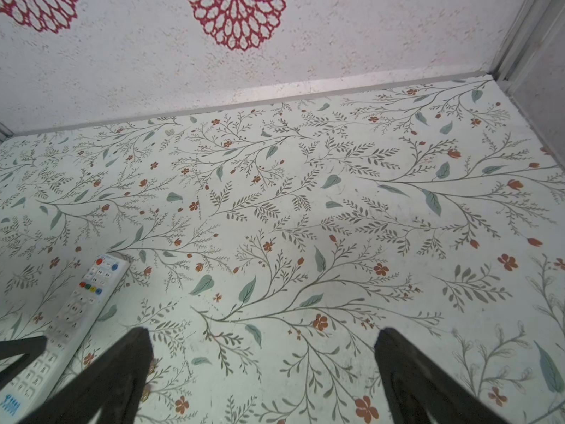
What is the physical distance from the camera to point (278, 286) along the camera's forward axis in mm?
289

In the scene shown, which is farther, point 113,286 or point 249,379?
point 113,286

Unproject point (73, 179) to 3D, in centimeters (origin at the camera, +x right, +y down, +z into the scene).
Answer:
(-42.3, -6.2, 44.5)

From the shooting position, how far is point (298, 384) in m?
0.24

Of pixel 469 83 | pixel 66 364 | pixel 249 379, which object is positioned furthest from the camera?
pixel 469 83

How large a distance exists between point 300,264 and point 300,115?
0.893 ft

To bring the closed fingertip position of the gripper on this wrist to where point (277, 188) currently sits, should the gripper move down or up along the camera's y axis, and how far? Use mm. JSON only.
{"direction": "up", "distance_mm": 83}

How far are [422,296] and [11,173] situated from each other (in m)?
0.81

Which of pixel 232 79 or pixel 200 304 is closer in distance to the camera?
pixel 200 304

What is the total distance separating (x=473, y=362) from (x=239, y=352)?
222 millimetres

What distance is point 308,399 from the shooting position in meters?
0.23

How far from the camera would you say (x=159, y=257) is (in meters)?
0.33

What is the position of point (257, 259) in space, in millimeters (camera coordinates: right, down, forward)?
(-34, 58, 309)

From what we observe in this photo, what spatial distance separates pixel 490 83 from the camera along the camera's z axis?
1.378 ft

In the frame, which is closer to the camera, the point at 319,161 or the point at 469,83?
the point at 319,161

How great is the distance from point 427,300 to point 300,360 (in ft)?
0.48

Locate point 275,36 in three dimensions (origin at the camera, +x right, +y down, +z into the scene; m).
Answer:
(-0.014, -0.304, 0.430)

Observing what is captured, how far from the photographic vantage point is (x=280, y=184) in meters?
0.37

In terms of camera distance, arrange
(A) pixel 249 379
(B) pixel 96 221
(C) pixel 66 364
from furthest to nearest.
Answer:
1. (B) pixel 96 221
2. (C) pixel 66 364
3. (A) pixel 249 379

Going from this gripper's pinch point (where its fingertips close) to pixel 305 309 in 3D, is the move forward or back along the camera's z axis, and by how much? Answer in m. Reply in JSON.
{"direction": "forward", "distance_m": 0.177}

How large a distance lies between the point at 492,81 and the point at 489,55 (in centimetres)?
6.2

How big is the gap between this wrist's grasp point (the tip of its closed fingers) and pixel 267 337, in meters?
0.19

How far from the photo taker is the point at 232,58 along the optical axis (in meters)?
0.46

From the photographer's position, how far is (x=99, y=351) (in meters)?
0.28

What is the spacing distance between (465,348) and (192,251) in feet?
1.04

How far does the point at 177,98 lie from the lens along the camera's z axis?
52.7 centimetres

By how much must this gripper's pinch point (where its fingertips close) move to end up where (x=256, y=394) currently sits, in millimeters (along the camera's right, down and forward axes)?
(-19, 121, 143)
